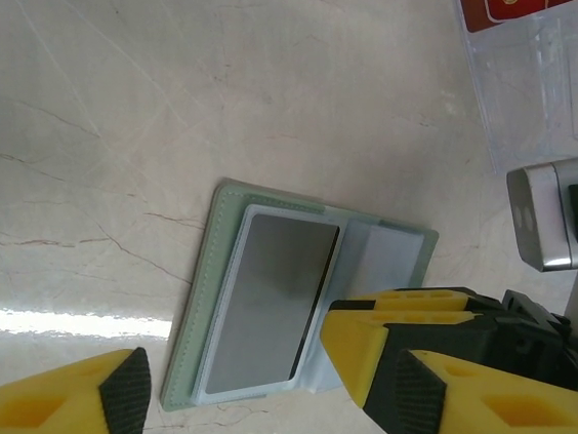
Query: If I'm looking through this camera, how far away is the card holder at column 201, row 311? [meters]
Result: 0.172 meters
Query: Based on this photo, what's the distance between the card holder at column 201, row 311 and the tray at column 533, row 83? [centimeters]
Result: 26.7 centimeters
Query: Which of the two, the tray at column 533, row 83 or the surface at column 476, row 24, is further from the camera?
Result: The tray at column 533, row 83
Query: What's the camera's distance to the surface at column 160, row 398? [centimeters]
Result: 17.6 centimeters
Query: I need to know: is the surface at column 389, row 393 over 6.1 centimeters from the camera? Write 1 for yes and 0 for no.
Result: 1
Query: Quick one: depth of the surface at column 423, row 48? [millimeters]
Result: 208 millimeters
